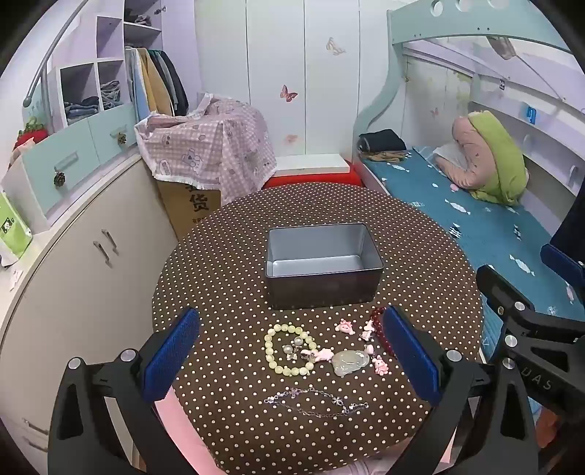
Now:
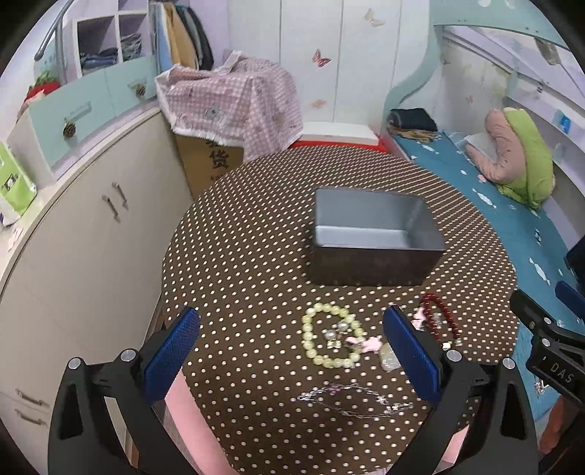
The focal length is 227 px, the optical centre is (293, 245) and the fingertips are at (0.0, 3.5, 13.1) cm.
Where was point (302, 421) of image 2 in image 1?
[269, 420]
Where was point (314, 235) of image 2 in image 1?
[266, 269]
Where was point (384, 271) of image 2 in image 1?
[334, 292]
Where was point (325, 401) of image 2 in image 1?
[287, 403]
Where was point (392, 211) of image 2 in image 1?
[343, 239]
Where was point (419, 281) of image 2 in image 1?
[370, 297]
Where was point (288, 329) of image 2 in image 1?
[254, 346]
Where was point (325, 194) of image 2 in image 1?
[277, 233]
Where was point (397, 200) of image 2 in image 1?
[346, 229]
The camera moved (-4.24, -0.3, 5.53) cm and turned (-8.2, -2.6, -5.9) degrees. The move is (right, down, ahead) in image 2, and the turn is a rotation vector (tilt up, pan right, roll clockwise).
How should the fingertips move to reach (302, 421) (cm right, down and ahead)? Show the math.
Same point in image 1: (269, 420)
Lens distortion: large, but it has little effect on this depth
Corrected for the turn = (269, 420) rotated by (8.2, 2.6, 5.9) degrees = (266, 370)
Shift in y = 370 − 421 = -51 px
Pixels from centre = 370 − 245 = 125 px
Depth = (focal length × move down − pixels from centre × move ahead) ÷ shift = (227 × (-0.3) − 125 × 5.53) ÷ (-51) = (-68.1 − 691.25) ÷ (-51) = -759.35 ÷ (-51) = 14.9 cm
Right of the camera ≈ 0.8 cm
Down from the camera ≈ 15.0 cm
From the fingertips = (right, down, depth) − fingertips = (0.8, 15.0, 14.9) − (0.0, 3.5, 13.1) = (0.8, 11.5, 1.8) cm
Between the fingers? no
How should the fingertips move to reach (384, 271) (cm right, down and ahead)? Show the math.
Same point in image 1: (334, 292)
Lens distortion: too large to triangulate
Estimated depth ≈ 23.0 cm
Right of the camera ≈ 9.8 cm
Down from the camera ≈ 2.8 cm
From the fingertips = (right, down, depth) − fingertips = (9.8, 2.8, 23.0) − (0.0, 3.5, 13.1) = (9.8, -0.7, 9.9) cm
Between the fingers? no
